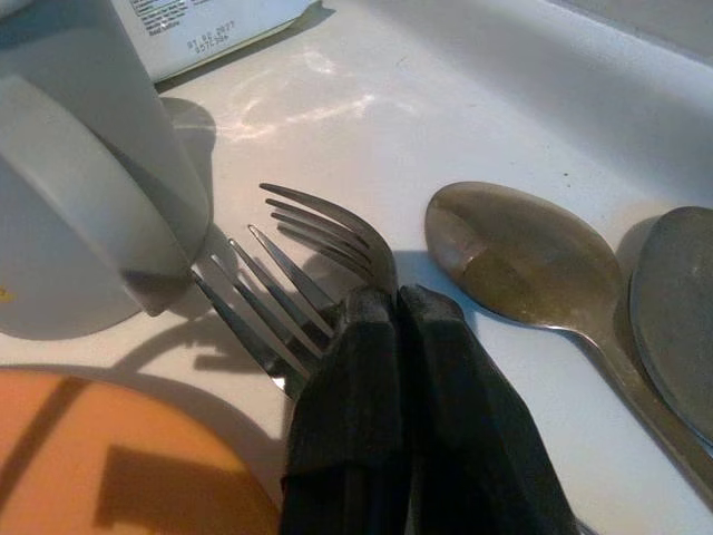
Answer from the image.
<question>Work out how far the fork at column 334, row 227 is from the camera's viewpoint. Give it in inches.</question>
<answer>Roughly 5.7 in from the viewpoint.</answer>
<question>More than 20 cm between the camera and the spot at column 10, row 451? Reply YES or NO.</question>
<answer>NO</answer>
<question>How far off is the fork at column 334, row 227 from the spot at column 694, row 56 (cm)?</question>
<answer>Close to 10.8 cm.</answer>
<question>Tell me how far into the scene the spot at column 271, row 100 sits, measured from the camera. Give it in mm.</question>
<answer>Estimated at 197 mm.</answer>
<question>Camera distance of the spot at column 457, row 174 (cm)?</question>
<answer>Approximately 15.3 cm.</answer>
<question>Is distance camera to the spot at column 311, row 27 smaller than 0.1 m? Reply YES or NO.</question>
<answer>NO</answer>
